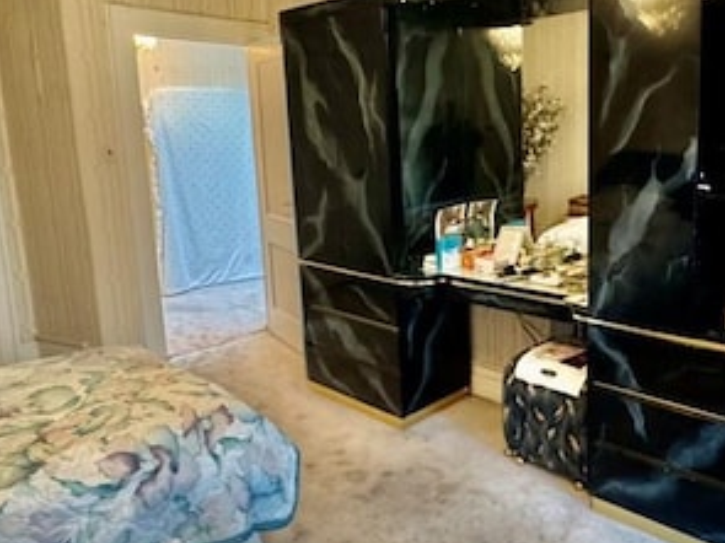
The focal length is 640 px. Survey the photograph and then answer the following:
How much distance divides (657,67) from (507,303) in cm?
115

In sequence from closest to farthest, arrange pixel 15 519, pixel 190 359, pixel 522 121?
pixel 15 519 < pixel 522 121 < pixel 190 359

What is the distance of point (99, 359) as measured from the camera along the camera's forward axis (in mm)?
2514

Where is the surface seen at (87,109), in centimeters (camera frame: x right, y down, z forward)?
(-142, -89, 365)

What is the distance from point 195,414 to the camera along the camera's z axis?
2.01 meters

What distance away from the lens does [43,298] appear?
13.4 ft

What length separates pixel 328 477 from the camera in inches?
110

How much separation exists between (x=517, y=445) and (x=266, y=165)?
247 cm

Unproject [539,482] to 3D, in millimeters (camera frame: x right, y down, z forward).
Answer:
(743, 849, 2564)

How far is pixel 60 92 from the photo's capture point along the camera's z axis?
3644 mm

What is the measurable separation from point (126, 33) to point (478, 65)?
2.02 m

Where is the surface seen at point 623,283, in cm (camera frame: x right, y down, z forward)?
(90, 4, 206)

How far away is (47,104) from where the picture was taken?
3.71 m

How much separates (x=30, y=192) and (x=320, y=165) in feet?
5.90

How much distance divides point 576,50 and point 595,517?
6.42 ft

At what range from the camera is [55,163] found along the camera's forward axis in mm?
3793

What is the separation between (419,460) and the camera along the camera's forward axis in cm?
284

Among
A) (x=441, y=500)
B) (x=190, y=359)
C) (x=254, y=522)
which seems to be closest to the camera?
(x=254, y=522)

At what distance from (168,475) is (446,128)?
6.14ft

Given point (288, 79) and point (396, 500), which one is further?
point (288, 79)

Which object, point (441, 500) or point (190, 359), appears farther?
point (190, 359)

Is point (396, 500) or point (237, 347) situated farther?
point (237, 347)

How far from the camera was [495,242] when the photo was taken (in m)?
3.01
